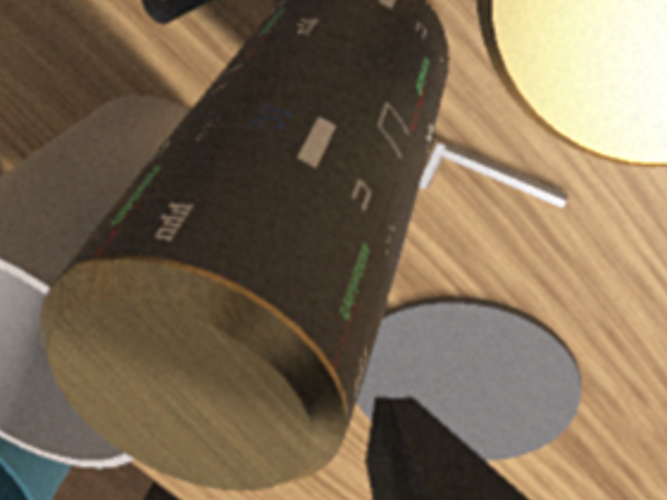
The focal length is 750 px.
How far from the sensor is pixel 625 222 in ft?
0.744

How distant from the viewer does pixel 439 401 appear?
11.62 inches

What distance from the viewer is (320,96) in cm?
13.7

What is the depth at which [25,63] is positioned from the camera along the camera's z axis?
24.5 cm

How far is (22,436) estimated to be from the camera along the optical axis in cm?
21.5

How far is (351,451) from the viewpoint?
0.339 metres

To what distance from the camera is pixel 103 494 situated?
222.0cm

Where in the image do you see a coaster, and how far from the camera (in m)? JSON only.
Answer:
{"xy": [477, 372], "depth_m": 0.280}

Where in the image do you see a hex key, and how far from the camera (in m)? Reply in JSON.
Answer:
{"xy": [487, 170], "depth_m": 0.223}

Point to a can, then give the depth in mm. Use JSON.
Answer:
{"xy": [258, 244], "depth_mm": 105}

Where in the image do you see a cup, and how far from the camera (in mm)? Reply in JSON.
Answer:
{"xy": [29, 239], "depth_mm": 167}
